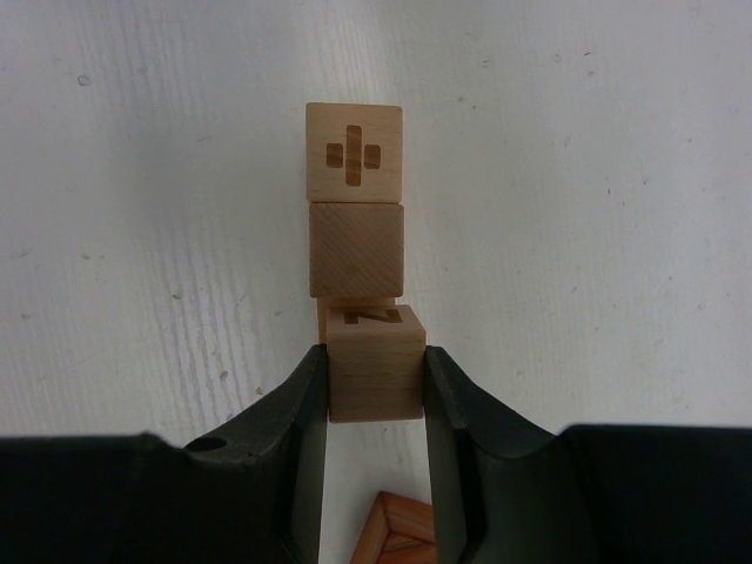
Question: Estimate the distance between the fingertips and the marked block at x=354, y=140. Don't use digits.
Answer: sixty-five millimetres

Question: Estimate the distance between the fingertips and the wood block tower at x=374, y=337. Don't use digits.
Answer: eighteen millimetres

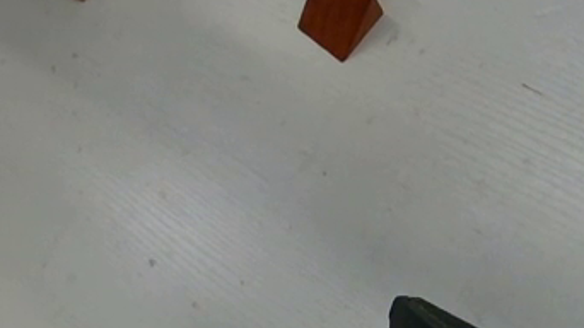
Question: Estimate the distance between the fingertips and the block at x=342, y=11. Don't use digits.
Answer: one hundred eighty-eight millimetres

